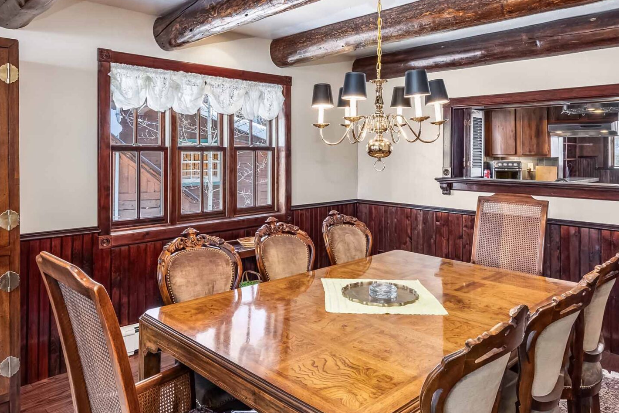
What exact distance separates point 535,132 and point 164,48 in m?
3.84

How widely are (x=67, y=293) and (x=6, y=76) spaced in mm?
1649

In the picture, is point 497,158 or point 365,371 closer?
point 365,371

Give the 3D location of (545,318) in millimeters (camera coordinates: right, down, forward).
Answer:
(763, 351, 1675)

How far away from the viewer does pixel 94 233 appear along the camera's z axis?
3423mm

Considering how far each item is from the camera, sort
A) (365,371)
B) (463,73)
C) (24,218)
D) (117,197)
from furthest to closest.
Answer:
(463,73), (117,197), (24,218), (365,371)

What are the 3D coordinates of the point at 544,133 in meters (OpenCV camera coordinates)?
(2.44, -0.79, 5.12)

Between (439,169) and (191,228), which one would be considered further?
(439,169)

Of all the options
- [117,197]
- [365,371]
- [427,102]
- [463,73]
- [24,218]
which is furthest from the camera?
[463,73]

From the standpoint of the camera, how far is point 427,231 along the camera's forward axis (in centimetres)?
492

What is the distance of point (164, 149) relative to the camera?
3.85 m

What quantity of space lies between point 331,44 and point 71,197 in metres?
2.34

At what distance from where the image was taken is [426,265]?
3.24m

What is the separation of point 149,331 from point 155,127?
2101 mm

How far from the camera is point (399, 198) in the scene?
16.9 ft

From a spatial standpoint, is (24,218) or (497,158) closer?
(24,218)

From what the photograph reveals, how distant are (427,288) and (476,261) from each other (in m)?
1.10

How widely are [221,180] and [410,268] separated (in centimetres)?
193

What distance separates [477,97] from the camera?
4436mm

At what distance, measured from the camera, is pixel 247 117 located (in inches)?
172

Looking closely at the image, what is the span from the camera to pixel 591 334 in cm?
236

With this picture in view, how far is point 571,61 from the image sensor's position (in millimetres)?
3923

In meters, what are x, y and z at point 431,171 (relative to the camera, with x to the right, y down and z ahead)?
(1.20, -0.37, 4.85)
